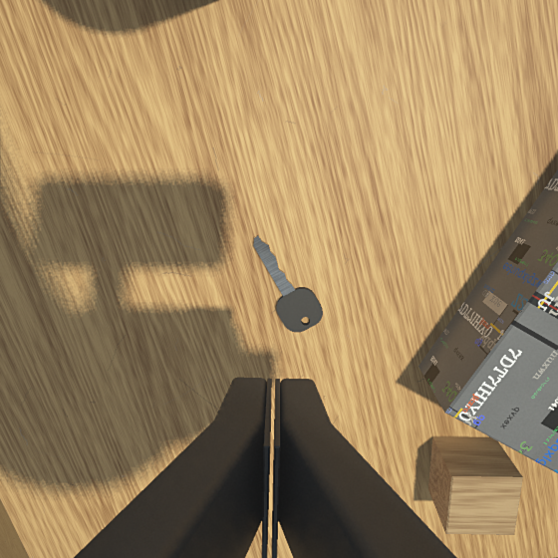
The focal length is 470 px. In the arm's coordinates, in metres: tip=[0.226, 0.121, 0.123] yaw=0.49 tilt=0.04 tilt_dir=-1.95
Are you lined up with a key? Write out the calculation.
Key: at (291, 296)
Going straight down, the gripper lands at: (283, 290)
Offset right in the image ≈ 0.004 m
Offset up in the image ≈ -0.003 m
Image right, in the arm's axes = (cos(yaw), sin(yaw)) = (cos(0.49), sin(0.49)) = (0.882, 0.471)
Image up, in the arm's axes = (-sin(yaw), cos(yaw)) = (-0.471, 0.882)
Move = offset right * image right + offset up * image up = 0.004 * (0.882, 0.471) + (-0.003) * (-0.471, 0.882) = (0.005, -0.001) m
Target = tip + move = (0.226, 0.121) + (0.005, -0.001) = (0.231, 0.120) m
Length of the move = sqrt(0.005^2 + (-0.001)^2) = 0.005 m
Lined up (within 0.02 m)? 0.005 < 0.02, so yes
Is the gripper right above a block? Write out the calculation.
Block: at (474, 485)
Going straight down, the gripper lands at: (283, 290)
Offset right in the image ≈ 0.085 m
Offset up in the image ≈ -0.077 m
Image right, in the arm's axes = (cos(yaw), sin(yaw)) = (cos(0.49), sin(0.49)) = (0.882, 0.471)
Image up, in the arm's axes = (-sin(yaw), cos(yaw)) = (-0.471, 0.882)
Move = offset right * image right + offset up * image up = 0.085 * (0.882, 0.471) + (-0.077) * (-0.471, 0.882) = (0.111, -0.028) m
Target = tip + move = (0.226, 0.121) + (0.111, -0.028) = (0.337, 0.093) m
Length of the move = sqrt(0.111^2 + (-0.028)^2) = 0.114 m
Lined up (within 0.02 m)? 0.114 >= 0.02, so no
